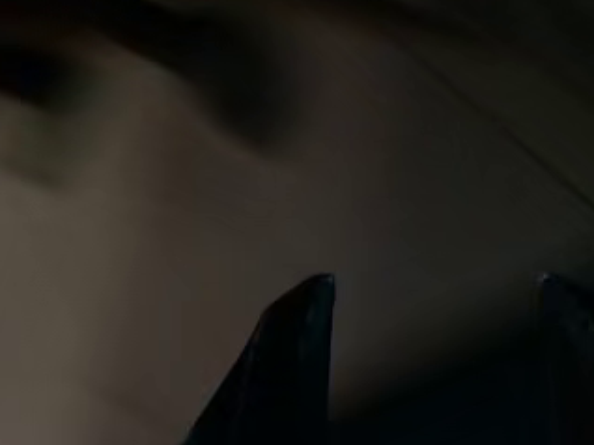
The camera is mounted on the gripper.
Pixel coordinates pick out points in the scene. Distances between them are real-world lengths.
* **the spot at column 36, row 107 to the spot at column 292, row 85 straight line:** 29.6 cm
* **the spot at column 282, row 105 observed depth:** 90.0 cm
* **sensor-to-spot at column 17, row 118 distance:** 90.3 cm
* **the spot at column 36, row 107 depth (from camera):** 89.8 cm
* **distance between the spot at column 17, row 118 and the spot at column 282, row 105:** 30.6 cm
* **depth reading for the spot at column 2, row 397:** 88.9 cm
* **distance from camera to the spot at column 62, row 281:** 90.7 cm
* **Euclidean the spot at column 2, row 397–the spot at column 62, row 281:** 14.4 cm
